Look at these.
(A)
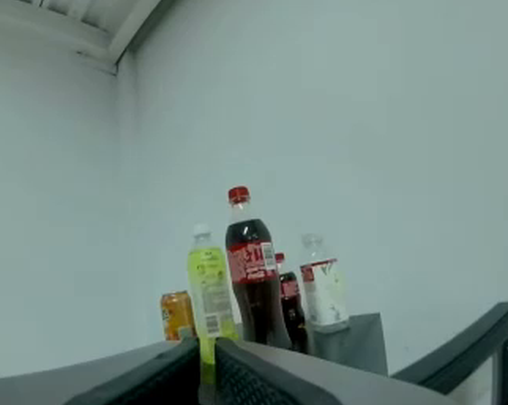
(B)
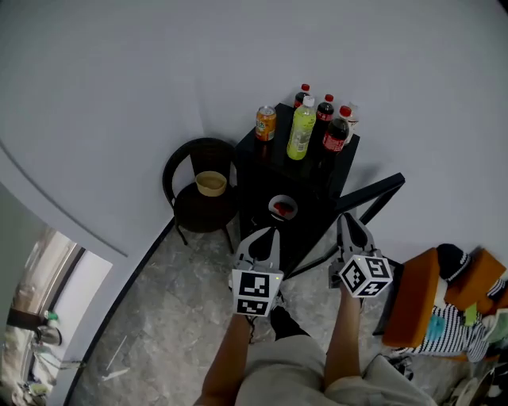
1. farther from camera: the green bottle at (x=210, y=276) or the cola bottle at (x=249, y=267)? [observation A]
the green bottle
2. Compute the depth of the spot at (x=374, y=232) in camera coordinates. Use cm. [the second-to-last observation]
52 centimetres
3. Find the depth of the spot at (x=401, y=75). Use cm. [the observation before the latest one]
52 centimetres
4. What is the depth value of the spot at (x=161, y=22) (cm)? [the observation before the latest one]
124 centimetres
